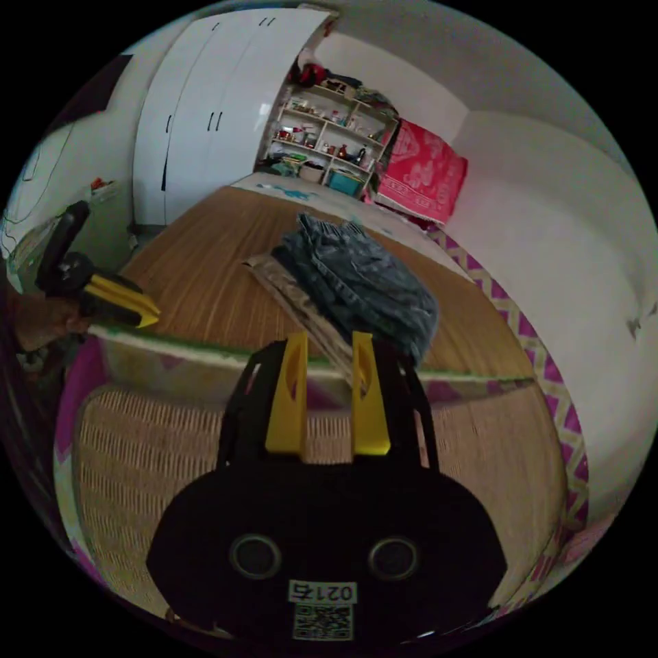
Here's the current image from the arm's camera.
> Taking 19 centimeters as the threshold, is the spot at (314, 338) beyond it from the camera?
Yes.
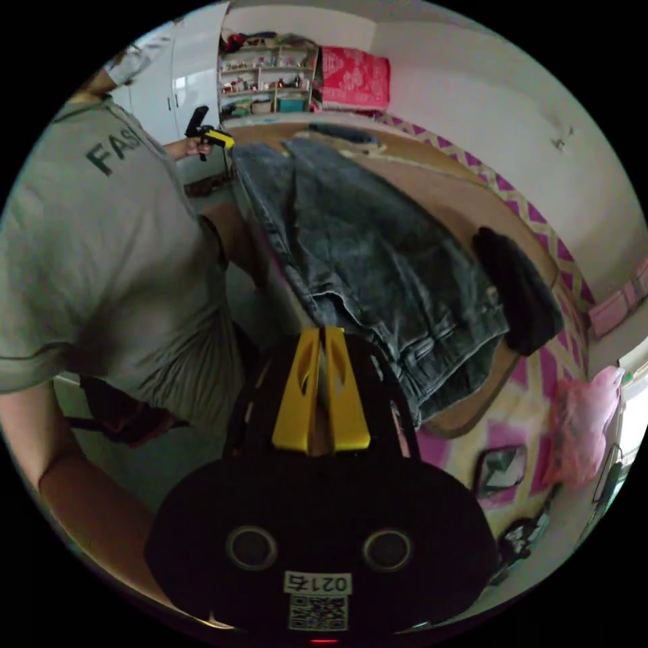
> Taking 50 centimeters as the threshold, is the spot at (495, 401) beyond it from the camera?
No.
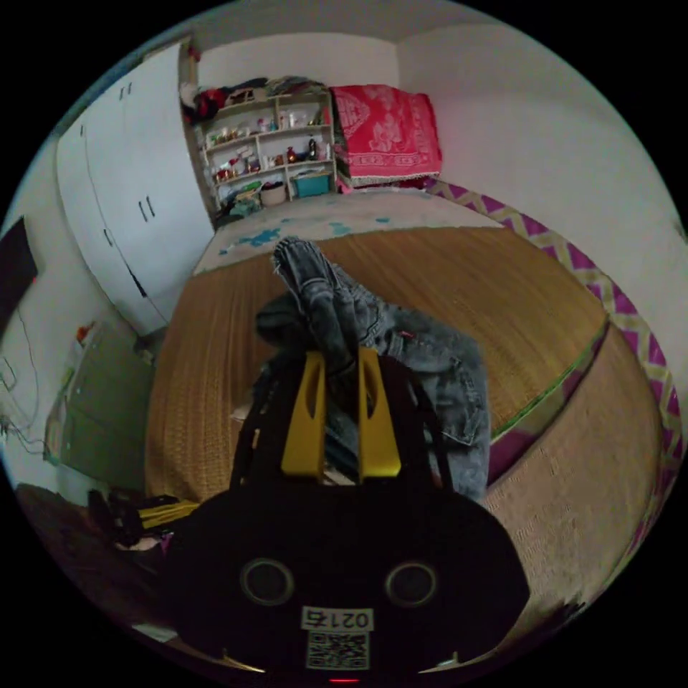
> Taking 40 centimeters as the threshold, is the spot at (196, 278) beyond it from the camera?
Yes.
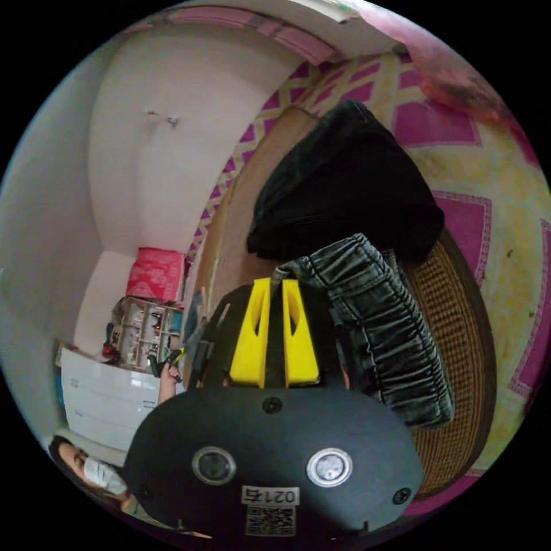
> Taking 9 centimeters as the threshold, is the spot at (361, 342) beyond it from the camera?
Yes.
